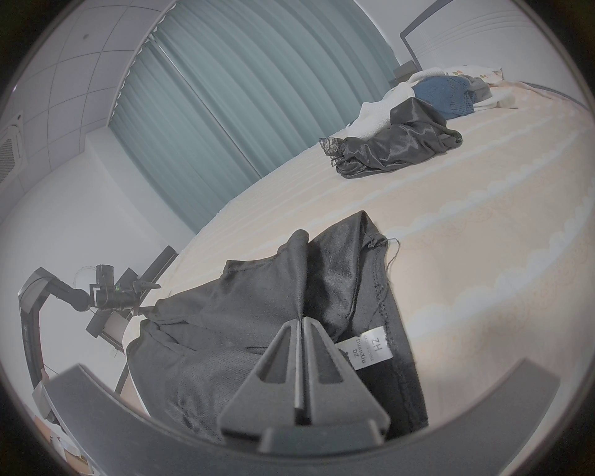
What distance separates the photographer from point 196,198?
1.904 m

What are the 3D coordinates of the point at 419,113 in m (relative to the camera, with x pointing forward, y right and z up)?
(0.154, 0.170, 0.173)

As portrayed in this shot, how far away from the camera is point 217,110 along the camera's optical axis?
1.194 meters

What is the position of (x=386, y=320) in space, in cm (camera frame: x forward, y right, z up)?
(8.1, 5.2, -4.8)

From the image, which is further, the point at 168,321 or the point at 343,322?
the point at 168,321

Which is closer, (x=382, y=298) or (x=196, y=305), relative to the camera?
(x=382, y=298)

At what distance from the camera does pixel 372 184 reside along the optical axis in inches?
8.08

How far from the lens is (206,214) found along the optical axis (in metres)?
2.063

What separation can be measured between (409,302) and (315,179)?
1.109 feet

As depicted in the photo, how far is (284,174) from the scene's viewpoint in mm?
712

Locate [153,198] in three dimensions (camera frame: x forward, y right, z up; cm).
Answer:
(187.4, -214.8, 59.5)

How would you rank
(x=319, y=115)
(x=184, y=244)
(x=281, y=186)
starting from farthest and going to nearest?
(x=184, y=244) > (x=319, y=115) > (x=281, y=186)

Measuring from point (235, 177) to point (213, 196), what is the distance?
465 millimetres

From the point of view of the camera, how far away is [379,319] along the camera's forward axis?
0.272ft

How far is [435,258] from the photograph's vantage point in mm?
88

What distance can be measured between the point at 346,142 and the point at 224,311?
0.312 meters

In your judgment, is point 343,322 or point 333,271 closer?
point 343,322

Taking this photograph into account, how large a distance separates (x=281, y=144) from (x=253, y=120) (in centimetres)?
35.1

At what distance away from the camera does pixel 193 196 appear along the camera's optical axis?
189.2cm

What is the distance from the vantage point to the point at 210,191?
1.805m

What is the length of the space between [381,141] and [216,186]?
6.364 ft

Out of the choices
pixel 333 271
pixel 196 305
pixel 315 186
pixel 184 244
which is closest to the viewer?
pixel 333 271

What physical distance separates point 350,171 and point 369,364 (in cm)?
26.9
